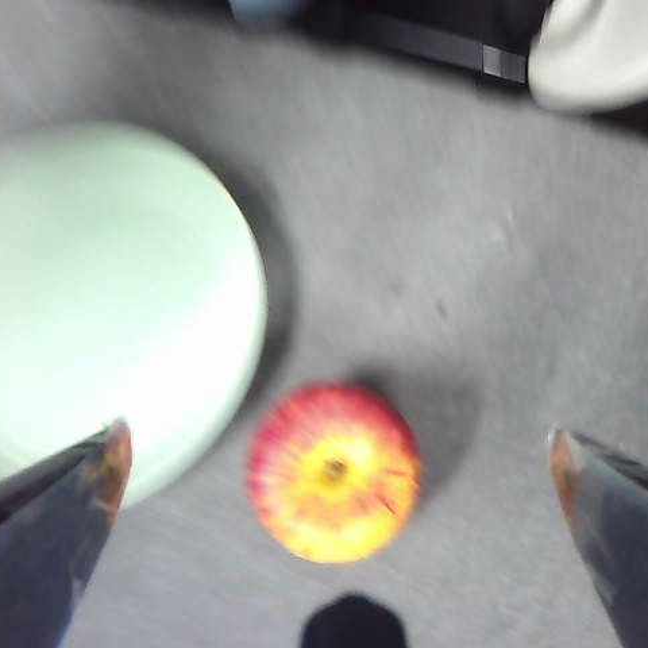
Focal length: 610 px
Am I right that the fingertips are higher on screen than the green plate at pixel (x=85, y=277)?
No.

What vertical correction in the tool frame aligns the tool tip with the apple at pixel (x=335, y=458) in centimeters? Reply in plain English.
That's 5.8cm down, gripper frame.

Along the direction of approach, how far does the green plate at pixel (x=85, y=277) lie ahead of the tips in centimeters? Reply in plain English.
20.2cm in the pointing direction.

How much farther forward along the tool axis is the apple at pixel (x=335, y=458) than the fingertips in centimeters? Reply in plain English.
8.0cm or so.

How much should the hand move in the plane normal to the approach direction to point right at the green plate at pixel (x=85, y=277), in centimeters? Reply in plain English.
Move 13.9cm to the left and 2.5cm down.

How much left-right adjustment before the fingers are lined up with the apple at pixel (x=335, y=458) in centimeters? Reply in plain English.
Close to 0.3cm to the left.

